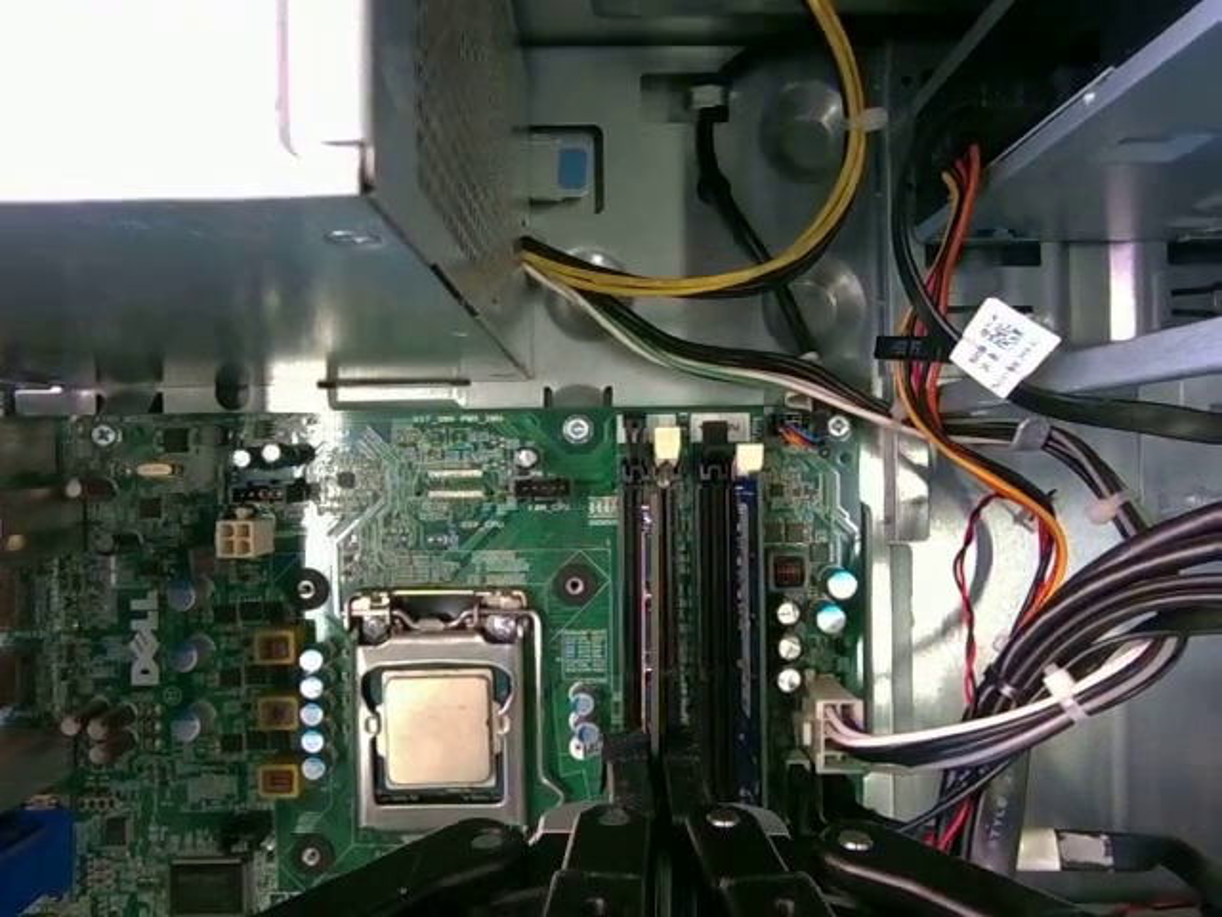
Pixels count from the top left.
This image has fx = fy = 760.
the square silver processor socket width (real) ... 3.1 centimeters
